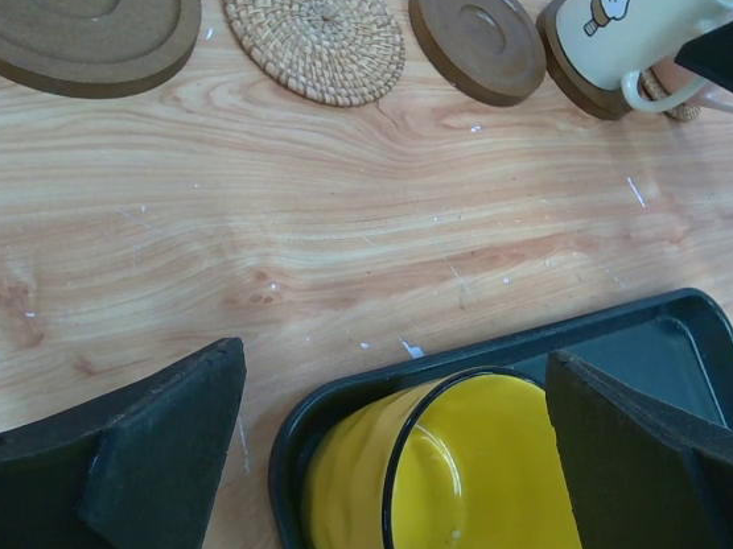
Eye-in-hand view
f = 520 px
the spot at <202, 466> z distance from camera: 4.7 inches.
the spot at <674, 455> z distance from camera: 3.0 inches.
the spot at <556, 499> z distance from camera: 7.3 inches.
the spot at <392, 181> z distance from camera: 11.3 inches.
the spot at <653, 288> z distance from camera: 14.3 inches.
the spot at <40, 486> z distance from camera: 2.6 inches.
depth reading for the spot at <375, 412>: 7.2 inches.
point-to-point distance the spot at <674, 455>–the spot at <653, 288>: 13.0 inches.
